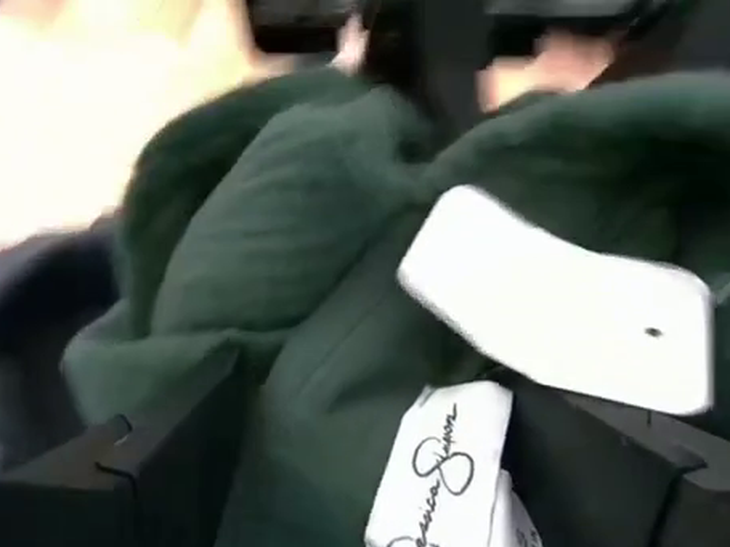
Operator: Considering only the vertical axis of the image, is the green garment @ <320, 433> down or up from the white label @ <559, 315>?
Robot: down
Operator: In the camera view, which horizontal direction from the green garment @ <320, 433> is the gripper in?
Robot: right
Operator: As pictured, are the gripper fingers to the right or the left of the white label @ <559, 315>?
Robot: left
